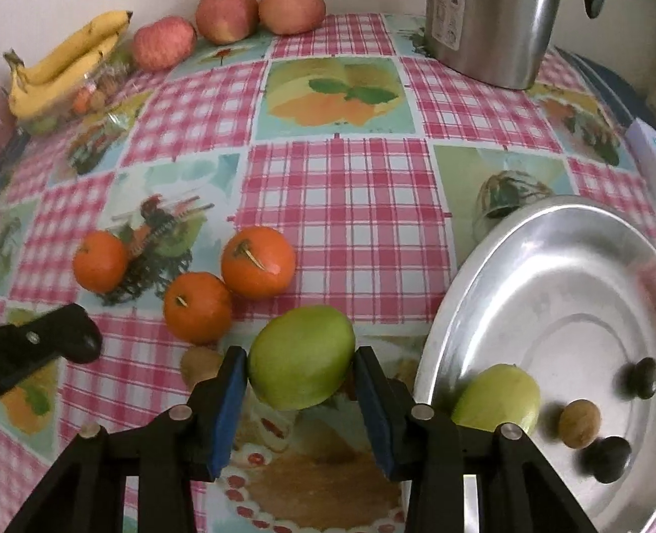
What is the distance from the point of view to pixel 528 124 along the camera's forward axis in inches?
7.76

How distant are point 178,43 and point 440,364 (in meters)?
0.386

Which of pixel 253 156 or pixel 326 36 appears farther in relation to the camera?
pixel 326 36

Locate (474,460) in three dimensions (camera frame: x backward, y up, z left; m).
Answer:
(-0.064, -0.051, -0.041)

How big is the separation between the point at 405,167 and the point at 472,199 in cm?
4.7

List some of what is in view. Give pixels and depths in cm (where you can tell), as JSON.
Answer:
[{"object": "white power strip", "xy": [655, 165]}, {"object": "green fruit", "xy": [301, 357], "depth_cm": 10.9}, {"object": "steel thermos jug", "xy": [494, 5]}, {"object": "brown kiwi", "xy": [200, 365], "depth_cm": 12.6}, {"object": "silver plate", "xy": [601, 251]}, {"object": "small brown fruit", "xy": [579, 423]}]

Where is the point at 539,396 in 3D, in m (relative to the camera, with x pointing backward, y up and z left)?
(-0.101, -0.054, -0.093)

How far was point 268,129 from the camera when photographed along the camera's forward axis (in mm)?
207

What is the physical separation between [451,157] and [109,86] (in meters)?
0.384

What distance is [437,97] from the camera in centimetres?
21.0

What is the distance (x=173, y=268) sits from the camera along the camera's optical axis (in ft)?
0.562

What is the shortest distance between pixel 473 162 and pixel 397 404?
16.9 centimetres

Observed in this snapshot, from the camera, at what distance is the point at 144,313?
0.528 ft

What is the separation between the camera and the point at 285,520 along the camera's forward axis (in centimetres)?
11.2

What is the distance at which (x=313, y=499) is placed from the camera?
117 millimetres

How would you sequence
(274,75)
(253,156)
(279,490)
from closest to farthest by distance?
(279,490), (253,156), (274,75)

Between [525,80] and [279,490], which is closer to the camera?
[279,490]

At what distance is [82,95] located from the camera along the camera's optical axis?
24.3 cm
